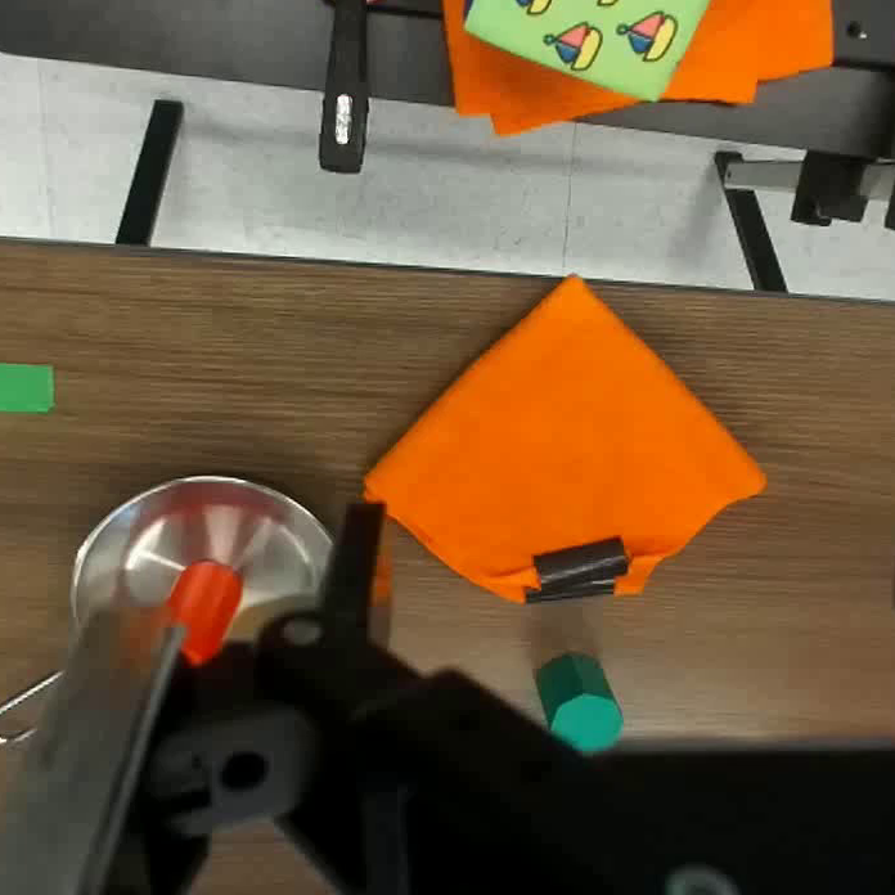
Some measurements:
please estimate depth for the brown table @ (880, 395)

Approximately 0.483 m.

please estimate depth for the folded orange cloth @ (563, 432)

Approximately 0.459 m.

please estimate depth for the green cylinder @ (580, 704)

Approximately 0.492 m.

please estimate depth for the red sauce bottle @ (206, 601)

Approximately 0.453 m.

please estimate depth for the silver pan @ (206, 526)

Approximately 0.474 m.

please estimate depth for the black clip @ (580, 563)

Approximately 0.474 m.

